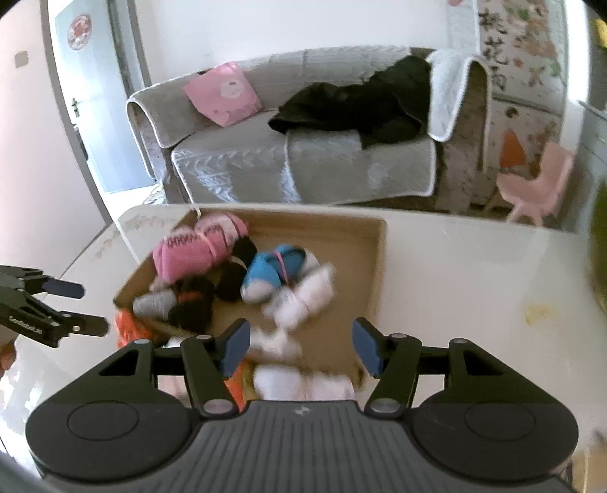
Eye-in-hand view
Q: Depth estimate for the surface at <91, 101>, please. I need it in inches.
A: 60.9
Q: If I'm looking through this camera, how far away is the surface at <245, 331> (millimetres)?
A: 120
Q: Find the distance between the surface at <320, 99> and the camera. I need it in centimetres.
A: 101.5
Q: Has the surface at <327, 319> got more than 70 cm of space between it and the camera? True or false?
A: False.
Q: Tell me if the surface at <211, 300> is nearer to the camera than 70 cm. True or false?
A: True.
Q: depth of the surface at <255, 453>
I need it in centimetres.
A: 4.2
